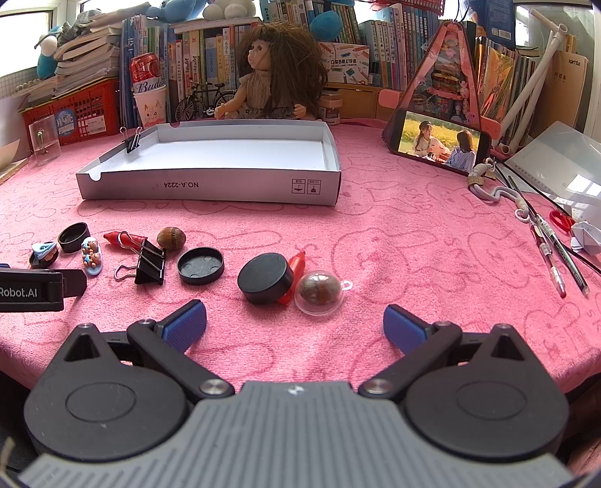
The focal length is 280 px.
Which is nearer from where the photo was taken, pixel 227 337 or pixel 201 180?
pixel 227 337

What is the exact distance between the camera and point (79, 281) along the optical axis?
15.2cm

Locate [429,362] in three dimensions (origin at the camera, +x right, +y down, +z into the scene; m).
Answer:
(0.036, 0.033, 0.064)

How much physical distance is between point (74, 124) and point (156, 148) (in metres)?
0.41

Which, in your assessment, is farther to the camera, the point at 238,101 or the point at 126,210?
the point at 238,101

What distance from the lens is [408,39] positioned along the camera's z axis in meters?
0.51

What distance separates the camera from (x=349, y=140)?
46.8cm

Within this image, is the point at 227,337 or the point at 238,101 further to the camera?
the point at 238,101

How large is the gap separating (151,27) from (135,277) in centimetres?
66.1

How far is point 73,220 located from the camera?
0.23 metres

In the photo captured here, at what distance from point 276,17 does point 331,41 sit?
0.15 m

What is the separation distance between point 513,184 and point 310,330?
1.444ft

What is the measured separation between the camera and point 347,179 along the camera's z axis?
1.064ft

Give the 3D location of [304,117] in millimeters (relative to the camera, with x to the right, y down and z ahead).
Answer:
(14, -229, 492)

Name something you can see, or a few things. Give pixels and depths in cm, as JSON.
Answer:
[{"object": "bear clip", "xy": [91, 255], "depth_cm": 17.5}, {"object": "tray", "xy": [210, 184], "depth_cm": 25.4}, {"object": "dome", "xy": [319, 291], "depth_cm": 16.1}, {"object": "puck", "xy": [266, 277], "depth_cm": 16.4}]

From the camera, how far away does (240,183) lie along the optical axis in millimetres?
254

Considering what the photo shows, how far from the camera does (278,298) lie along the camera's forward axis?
0.541 feet

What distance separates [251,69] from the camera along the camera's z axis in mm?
502
